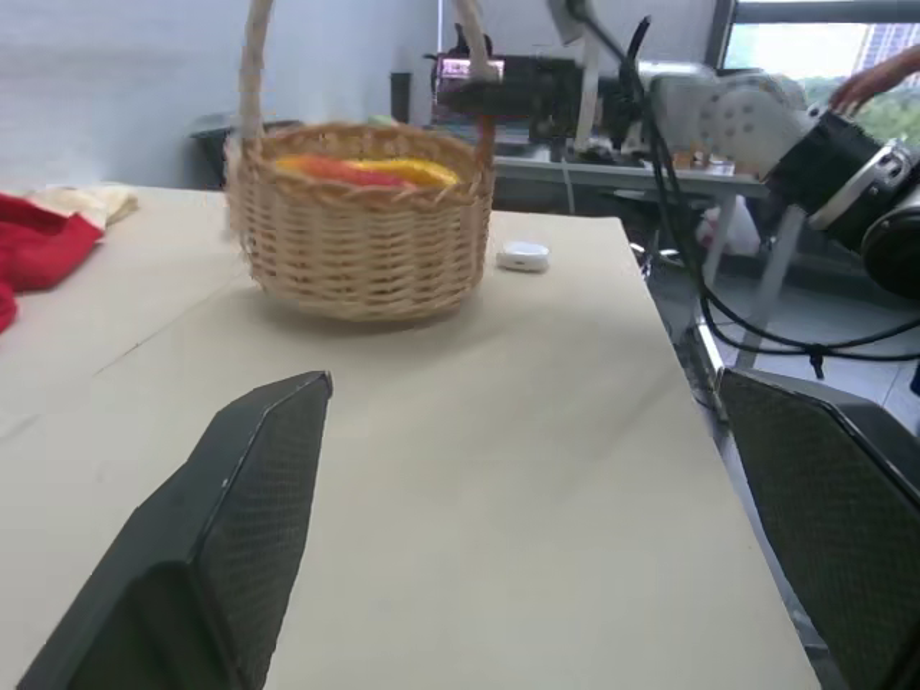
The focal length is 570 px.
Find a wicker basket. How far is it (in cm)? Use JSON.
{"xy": [350, 252], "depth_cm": 39.4}
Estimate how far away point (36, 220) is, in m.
0.588
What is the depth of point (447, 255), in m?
0.414
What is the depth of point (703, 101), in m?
0.380
